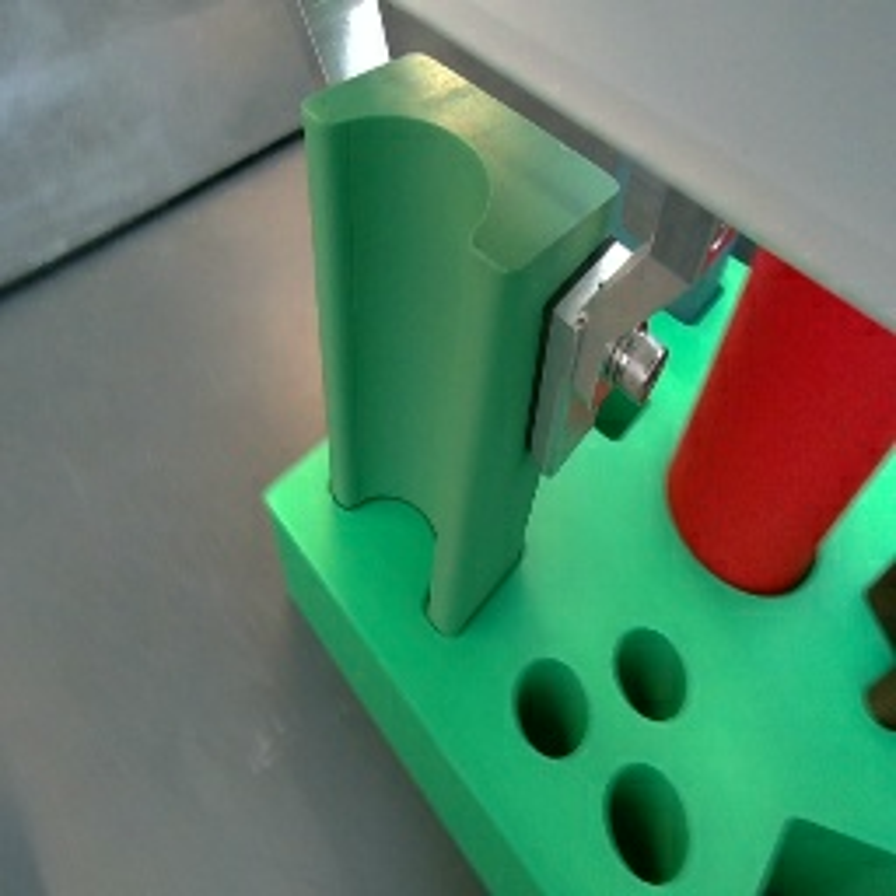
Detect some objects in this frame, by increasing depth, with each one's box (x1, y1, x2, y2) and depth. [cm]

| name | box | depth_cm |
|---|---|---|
| red cylinder | [668, 252, 896, 595] | 13.7 |
| green board with holes | [266, 262, 896, 896] | 15.2 |

